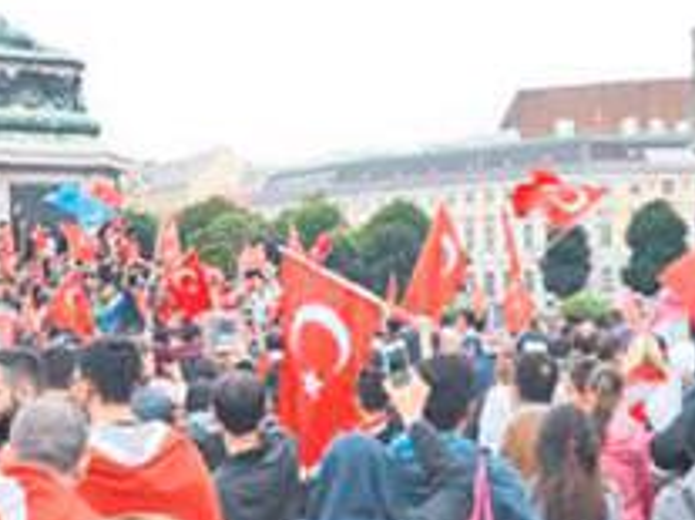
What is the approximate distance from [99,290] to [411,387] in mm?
17388

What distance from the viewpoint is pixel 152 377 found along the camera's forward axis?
40.3ft

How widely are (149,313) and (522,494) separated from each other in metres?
15.2

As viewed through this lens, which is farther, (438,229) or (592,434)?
(438,229)

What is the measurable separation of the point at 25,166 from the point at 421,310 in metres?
20.7

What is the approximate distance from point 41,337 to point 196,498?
12.0m

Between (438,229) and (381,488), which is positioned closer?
(381,488)

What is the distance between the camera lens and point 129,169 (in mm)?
35896

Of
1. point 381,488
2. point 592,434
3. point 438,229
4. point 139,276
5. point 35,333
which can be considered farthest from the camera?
point 139,276

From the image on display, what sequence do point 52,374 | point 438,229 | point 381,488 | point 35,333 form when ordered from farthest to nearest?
1. point 35,333
2. point 438,229
3. point 52,374
4. point 381,488

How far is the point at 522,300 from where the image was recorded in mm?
17632

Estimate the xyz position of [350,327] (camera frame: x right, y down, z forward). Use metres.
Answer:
(0.01, 0.29, 7.80)

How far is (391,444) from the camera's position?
7.25 metres

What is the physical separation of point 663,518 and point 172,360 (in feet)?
28.7

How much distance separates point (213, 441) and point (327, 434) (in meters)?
1.50

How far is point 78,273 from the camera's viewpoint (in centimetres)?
2418

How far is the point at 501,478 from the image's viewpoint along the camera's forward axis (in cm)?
607

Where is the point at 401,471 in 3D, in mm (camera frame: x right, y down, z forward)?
(193, 763, 6415)

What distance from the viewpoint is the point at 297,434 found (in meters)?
7.85

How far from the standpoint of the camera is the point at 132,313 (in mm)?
19881

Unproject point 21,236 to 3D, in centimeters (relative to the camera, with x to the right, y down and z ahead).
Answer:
(-560, -40, 3064)

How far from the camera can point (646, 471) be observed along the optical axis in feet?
30.4
